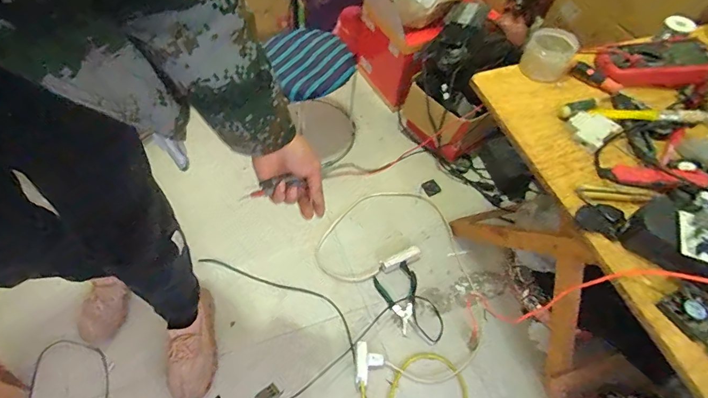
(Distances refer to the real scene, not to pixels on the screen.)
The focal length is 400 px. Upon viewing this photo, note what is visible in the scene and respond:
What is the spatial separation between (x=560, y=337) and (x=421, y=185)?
57.9 cm

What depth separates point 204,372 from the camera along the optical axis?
930 millimetres

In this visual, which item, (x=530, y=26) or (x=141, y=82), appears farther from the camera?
(x=530, y=26)

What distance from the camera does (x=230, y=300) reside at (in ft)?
3.565

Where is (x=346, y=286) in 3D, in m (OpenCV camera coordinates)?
(-0.028, 0.254, 1.144)

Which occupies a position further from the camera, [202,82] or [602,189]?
[602,189]

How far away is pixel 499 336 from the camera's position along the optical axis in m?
1.065

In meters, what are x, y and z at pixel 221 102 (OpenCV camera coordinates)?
(-0.147, -0.105, 0.427)

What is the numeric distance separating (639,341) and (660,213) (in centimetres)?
44.8

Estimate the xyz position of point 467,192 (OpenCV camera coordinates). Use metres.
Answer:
(0.357, -0.018, 1.330)

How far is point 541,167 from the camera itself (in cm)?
70.6

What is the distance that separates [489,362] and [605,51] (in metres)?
0.743

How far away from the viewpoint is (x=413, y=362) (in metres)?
1.033

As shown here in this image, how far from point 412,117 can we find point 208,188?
0.715 meters

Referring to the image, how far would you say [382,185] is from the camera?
4.445ft

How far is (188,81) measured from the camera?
399 millimetres

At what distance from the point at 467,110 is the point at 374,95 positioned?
39.1cm

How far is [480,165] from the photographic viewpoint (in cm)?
137.3

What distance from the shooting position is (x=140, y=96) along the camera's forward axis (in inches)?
13.64

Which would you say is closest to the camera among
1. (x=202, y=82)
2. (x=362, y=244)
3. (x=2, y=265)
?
(x=202, y=82)

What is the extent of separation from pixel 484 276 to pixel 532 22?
939 mm

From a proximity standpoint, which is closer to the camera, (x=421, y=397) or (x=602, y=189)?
(x=602, y=189)

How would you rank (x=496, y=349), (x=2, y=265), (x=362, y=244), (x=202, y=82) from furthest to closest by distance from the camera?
1. (x=362, y=244)
2. (x=496, y=349)
3. (x=2, y=265)
4. (x=202, y=82)
